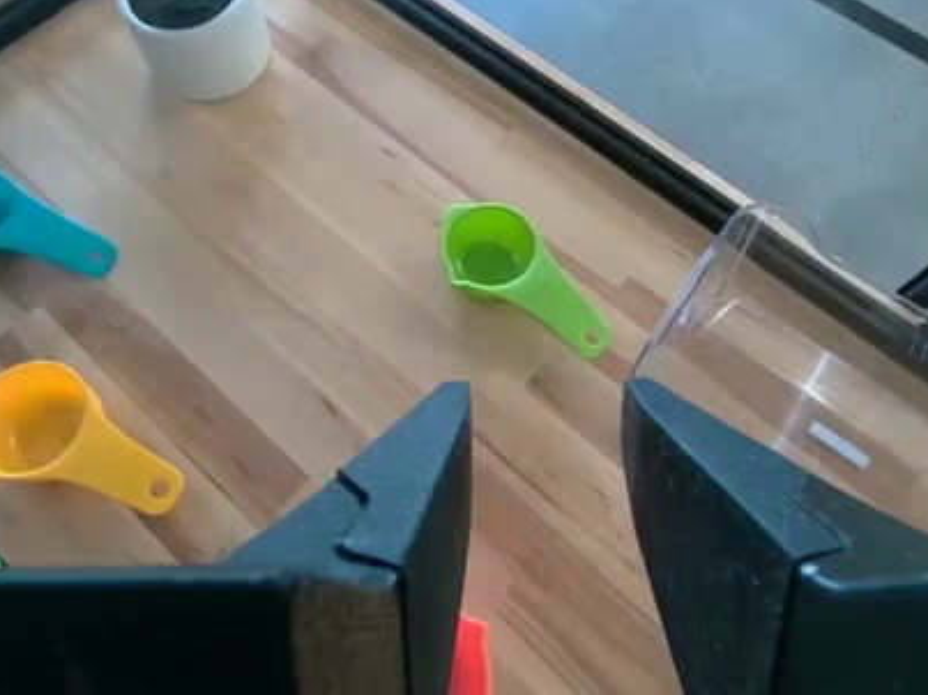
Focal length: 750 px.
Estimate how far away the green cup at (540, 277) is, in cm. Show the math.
Actual span ≈ 11.6 cm
Edge pixels: (443, 226), (593, 306)
Apparent span = √((593 − 443)² + (306 − 226)²) = 170 px
Distance = focal length × actual span ÷ apparent span = 750 × 11.6 ÷ 170 = 51.2 cm
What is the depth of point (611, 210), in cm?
56.2
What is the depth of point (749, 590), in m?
0.07
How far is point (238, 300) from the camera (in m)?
0.53
